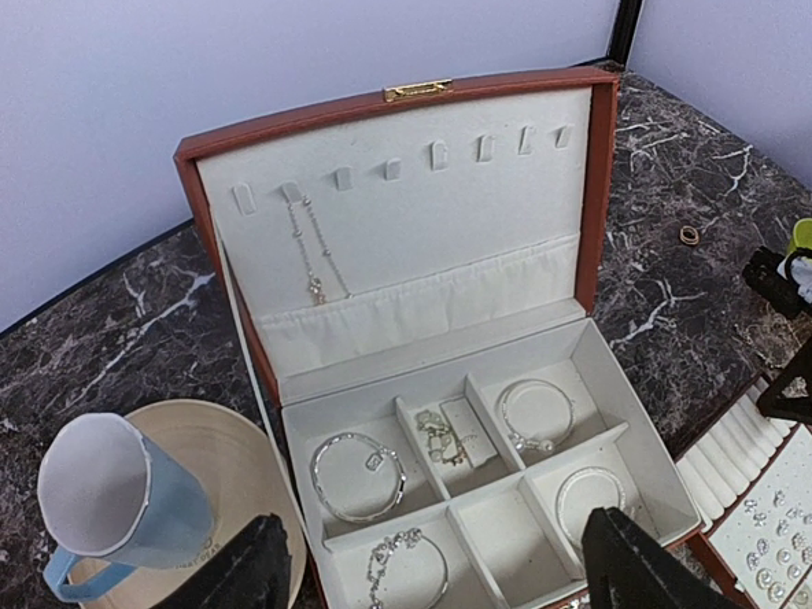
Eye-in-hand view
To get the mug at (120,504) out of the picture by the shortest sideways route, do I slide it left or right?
left
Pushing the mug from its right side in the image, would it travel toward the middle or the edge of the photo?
the edge
